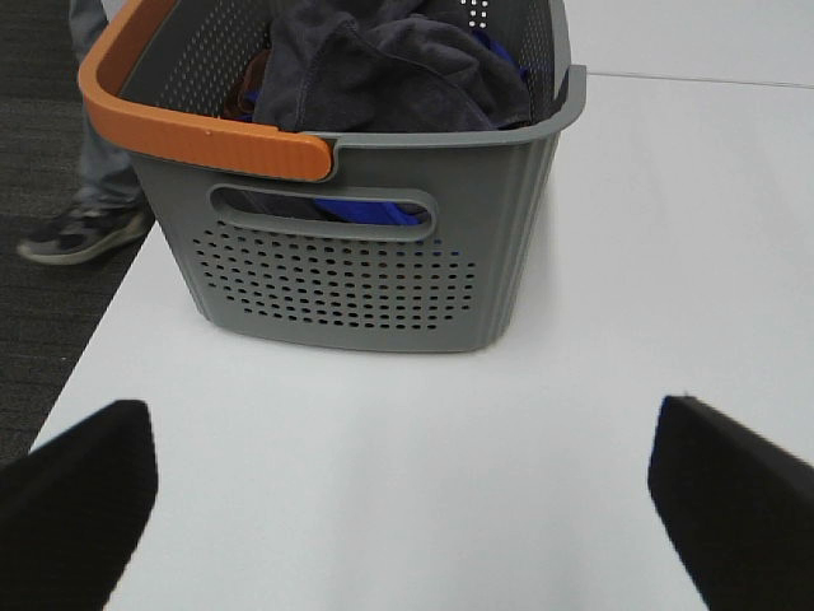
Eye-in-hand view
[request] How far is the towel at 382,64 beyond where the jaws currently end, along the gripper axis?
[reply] 362 mm
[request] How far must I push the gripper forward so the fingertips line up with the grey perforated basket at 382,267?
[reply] 241 mm
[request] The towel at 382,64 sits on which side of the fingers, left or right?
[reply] left
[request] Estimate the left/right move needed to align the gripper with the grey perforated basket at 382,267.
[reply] 10 mm to the left
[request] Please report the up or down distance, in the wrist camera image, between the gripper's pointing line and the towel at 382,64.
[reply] 56 mm up
